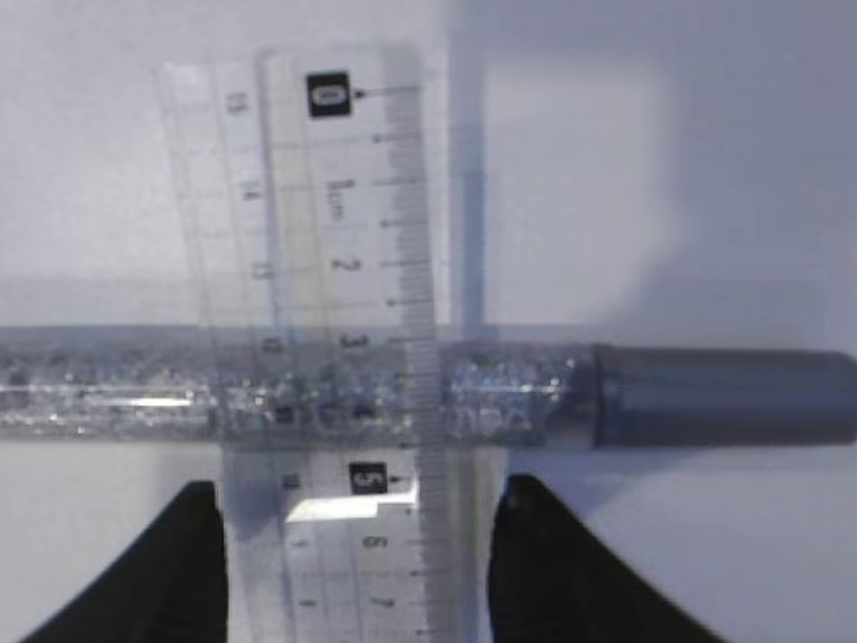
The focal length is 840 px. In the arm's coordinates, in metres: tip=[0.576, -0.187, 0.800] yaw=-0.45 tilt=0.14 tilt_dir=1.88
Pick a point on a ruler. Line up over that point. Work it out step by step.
Ruler: at (351, 270)
Where the gripper would land: (356, 498)
Gap right in the picture ≈ -0.001 m
Gap up in the picture ≈ 0.033 m
Picture right, in the arm's axes = (cos(yaw), sin(yaw)) = (cos(-0.45), sin(-0.45)) = (0.900, -0.435)
Picture up, in the arm's axes = (-sin(yaw), cos(yaw)) = (0.435, 0.900)
Move = gap right * picture right + gap up * picture up = -0.001 * (0.900, -0.435) + 0.033 * (0.435, 0.900) = (0.013, 0.030) m
Target = tip + move = (0.576, -0.187) + (0.013, 0.030) = (0.589, -0.157) m
Distance to move = sqrt(0.013^2 + 0.030^2) = 0.033 m
Lined up before moving (within 0.02 m)? 0.033 >= 0.02, so no
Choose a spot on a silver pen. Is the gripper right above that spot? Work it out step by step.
Silver pen: at (377, 392)
Where the gripper would land: (356, 498)
Gap right in the picture ≈ 0.003 m
Gap up in the picture ≈ 0.017 m
Picture right, in the arm's axes = (cos(yaw), sin(yaw)) = (cos(-0.45), sin(-0.45)) = (0.900, -0.435)
Picture up, in the arm's axes = (-sin(yaw), cos(yaw)) = (0.435, 0.900)
Move = gap right * picture right + gap up * picture up = 0.003 * (0.900, -0.435) + 0.017 * (0.435, 0.900) = (0.010, 0.014) m
Target = tip + move = (0.576, -0.187) + (0.010, 0.014) = (0.586, -0.173) m
Distance to move = sqrt(0.010^2 + 0.014^2) = 0.017 m
Lined up (within 0.02 m)? 0.017 < 0.02, so yes
